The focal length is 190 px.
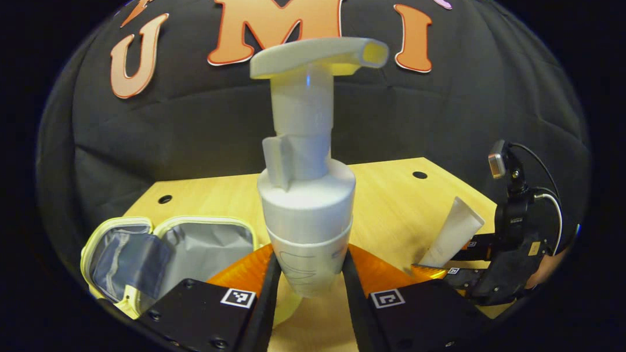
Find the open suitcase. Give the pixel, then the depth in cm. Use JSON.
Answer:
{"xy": [170, 257], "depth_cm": 26.1}

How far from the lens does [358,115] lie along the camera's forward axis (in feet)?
1.878

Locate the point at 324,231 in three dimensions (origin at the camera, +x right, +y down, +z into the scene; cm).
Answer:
(0.5, 2.9, 8.1)

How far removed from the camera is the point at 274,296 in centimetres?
8.2

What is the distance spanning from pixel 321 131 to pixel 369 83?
0.562 meters

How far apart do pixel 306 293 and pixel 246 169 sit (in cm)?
53.4

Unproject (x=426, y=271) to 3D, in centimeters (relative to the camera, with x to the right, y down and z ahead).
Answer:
(17.3, 16.9, 20.9)

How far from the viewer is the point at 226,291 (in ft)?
0.215

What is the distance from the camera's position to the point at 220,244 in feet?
1.096

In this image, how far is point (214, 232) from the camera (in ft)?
1.081

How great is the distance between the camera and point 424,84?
526 mm

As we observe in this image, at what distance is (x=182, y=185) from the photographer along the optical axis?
552 mm

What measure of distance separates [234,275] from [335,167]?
3.69 inches

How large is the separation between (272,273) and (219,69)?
0.535m

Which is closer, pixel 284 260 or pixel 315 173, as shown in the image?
pixel 315 173

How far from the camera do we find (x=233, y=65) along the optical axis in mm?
383

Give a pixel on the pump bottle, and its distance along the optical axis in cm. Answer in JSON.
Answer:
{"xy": [307, 228], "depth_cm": 7.9}

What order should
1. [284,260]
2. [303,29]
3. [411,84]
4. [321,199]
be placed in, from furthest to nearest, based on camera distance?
[411,84], [303,29], [284,260], [321,199]

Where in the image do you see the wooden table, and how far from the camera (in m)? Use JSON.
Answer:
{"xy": [388, 199], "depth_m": 0.495}

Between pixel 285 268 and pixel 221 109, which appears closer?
pixel 285 268
